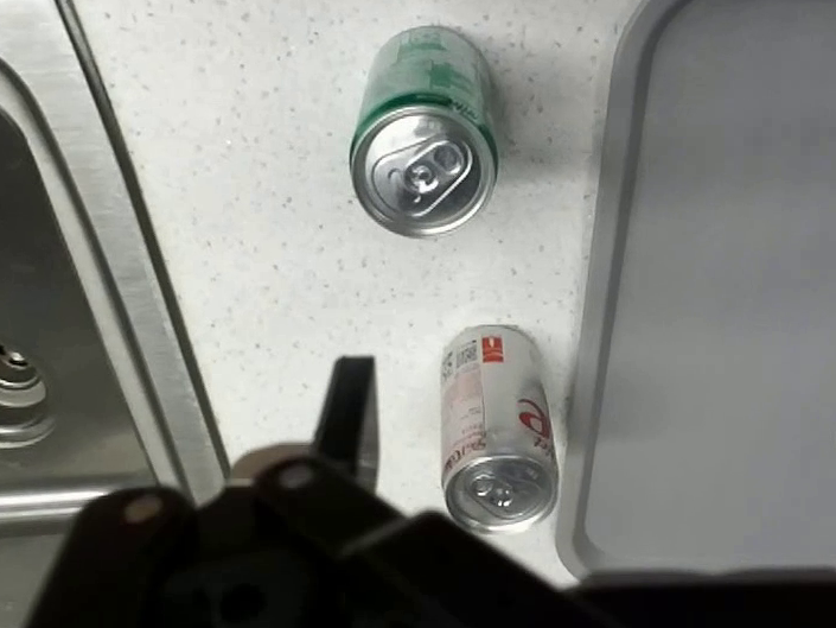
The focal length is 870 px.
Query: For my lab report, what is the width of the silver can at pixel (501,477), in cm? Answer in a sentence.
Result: A grasp on the silver can at pixel (501,477) requires a jaw opening of about 5.4 centimeters.
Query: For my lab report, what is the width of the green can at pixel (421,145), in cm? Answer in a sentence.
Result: A grasp on the green can at pixel (421,145) requires a jaw opening of about 5.0 centimeters.
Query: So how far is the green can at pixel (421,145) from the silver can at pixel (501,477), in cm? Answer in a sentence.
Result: The distance of the green can at pixel (421,145) from the silver can at pixel (501,477) is about 16.9 centimeters.
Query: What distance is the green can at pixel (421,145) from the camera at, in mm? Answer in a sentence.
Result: From the lens, the green can at pixel (421,145) is about 318 millimeters away.
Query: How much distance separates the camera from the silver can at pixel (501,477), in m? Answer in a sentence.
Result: Seen from the camera, the silver can at pixel (501,477) lies at a depth of 0.404 meters.
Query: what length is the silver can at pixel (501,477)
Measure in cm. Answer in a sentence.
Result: Measured end to end, the silver can at pixel (501,477) is approximately 11.0 centimeters.
